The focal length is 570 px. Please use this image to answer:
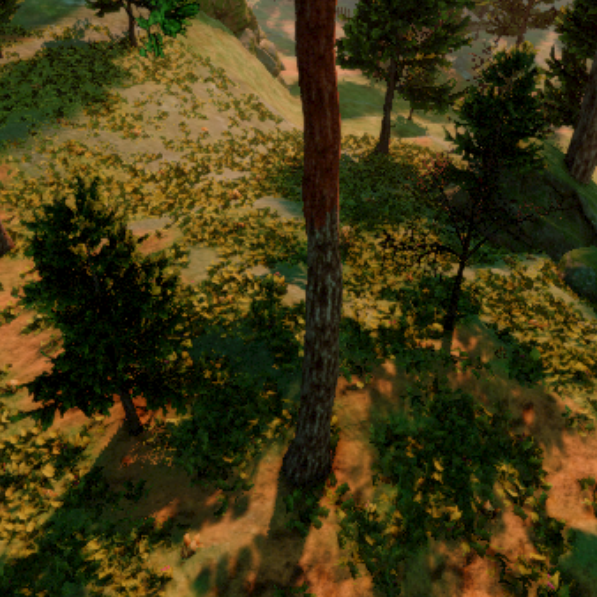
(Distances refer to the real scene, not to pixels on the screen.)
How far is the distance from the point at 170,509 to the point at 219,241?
840cm

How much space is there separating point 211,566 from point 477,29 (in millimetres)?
73572

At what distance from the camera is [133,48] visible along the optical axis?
3298cm

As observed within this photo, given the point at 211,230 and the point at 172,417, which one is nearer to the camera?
the point at 172,417

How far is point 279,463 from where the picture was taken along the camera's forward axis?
39.0ft

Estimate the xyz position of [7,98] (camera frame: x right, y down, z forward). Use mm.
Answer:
(-13697, -9595, 25930)

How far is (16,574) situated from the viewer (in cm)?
1068

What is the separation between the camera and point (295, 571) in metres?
10.3

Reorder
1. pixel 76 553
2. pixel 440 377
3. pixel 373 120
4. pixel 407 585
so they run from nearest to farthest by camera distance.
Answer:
1. pixel 407 585
2. pixel 76 553
3. pixel 440 377
4. pixel 373 120

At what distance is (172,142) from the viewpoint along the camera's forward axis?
91.5ft

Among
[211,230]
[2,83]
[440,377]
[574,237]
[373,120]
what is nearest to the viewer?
[440,377]

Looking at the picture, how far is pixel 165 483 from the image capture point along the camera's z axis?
12.0 meters

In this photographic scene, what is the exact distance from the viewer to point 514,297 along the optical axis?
16554mm

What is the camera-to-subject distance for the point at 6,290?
1953 centimetres

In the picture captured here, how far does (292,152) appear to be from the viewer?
33584 millimetres

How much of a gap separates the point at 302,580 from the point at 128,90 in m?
26.7

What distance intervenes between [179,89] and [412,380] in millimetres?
25694

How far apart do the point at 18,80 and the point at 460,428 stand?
26.4 meters

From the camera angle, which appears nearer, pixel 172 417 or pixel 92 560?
pixel 92 560

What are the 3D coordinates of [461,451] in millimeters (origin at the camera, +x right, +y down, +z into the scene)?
(3309, 2919, 11990)

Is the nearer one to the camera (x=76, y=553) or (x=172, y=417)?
(x=76, y=553)

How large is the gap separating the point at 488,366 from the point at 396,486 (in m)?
3.81

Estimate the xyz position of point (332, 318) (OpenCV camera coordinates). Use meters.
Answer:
(0.52, 0.22, 8.39)
